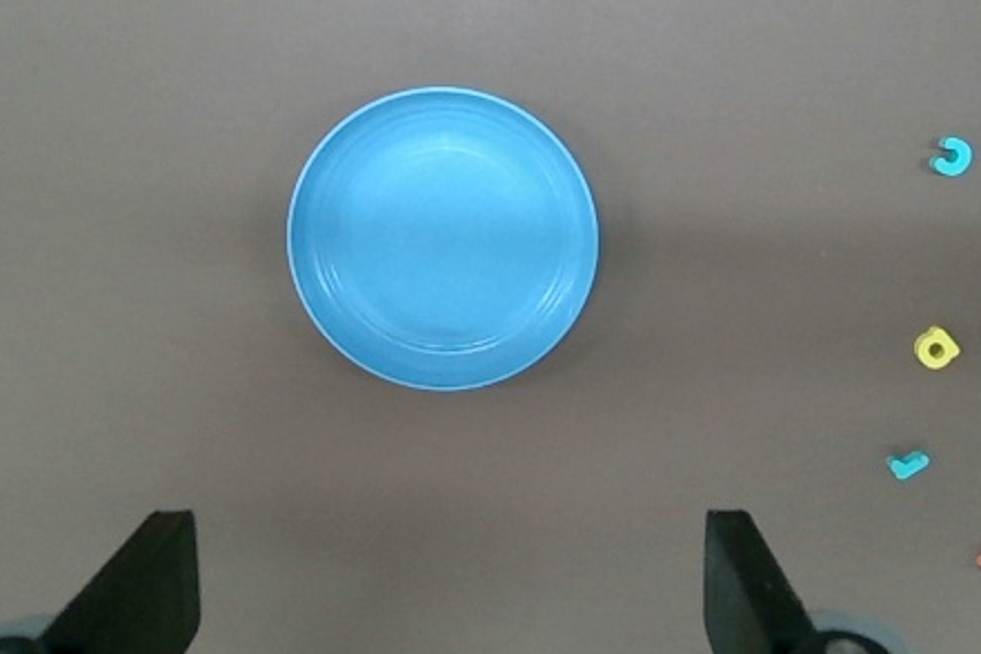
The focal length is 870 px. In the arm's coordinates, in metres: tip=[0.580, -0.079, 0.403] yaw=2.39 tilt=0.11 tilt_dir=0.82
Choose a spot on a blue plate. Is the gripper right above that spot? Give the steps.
Blue plate: pixel (443, 228)
Spot straight below the gripper: (491, 176)
Gap right in the image: about -0.032 m
Gap up in the image: about -0.034 m
Image right, in the arm's axes = (cos(yaw), sin(yaw)) = (cos(2.39), sin(2.39)) = (-0.731, 0.683)
Image up, in the arm's axes = (-sin(yaw), cos(yaw)) = (-0.683, -0.731)
Move = gap right * image right + gap up * image up = -0.032 * (-0.731, 0.683) + (-0.034) * (-0.683, -0.731) = (0.047, 0.003) m
New position = tip + move = (0.580, -0.079) + (0.047, 0.003) = (0.627, -0.076) m
Length of the move = sqrt(0.047^2 + 0.003^2) = 0.047 m
Lined up (within 0.02 m)? 0.047 >= 0.02, so no
